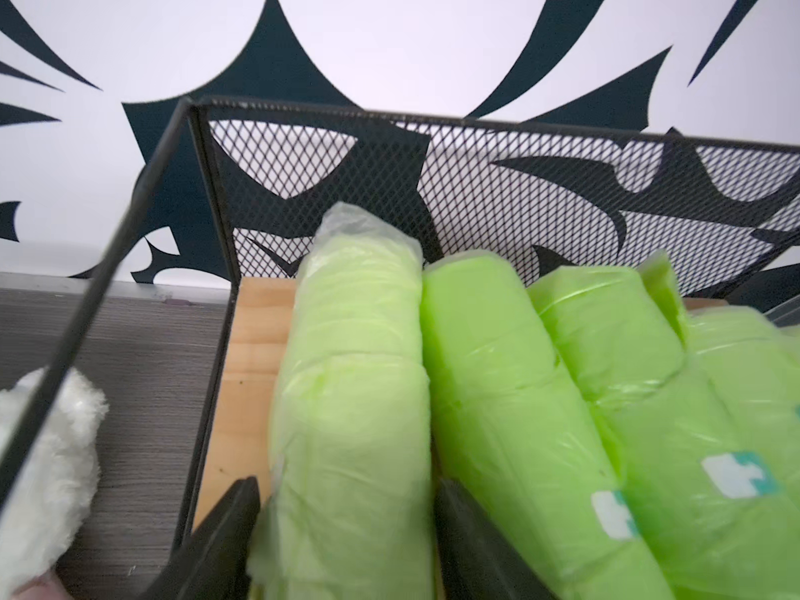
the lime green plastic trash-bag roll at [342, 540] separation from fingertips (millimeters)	21
